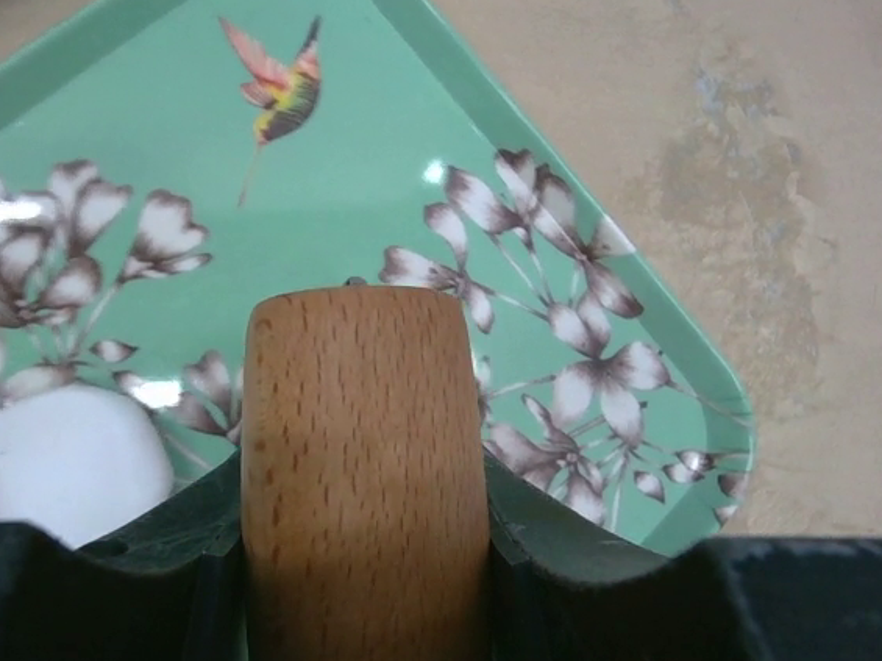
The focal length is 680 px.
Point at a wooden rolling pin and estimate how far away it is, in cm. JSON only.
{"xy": [362, 468], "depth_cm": 7.5}
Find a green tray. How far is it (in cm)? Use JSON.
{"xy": [32, 252], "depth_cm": 24.5}
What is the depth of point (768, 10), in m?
0.328
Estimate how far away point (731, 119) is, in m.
0.317
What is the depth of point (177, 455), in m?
0.249
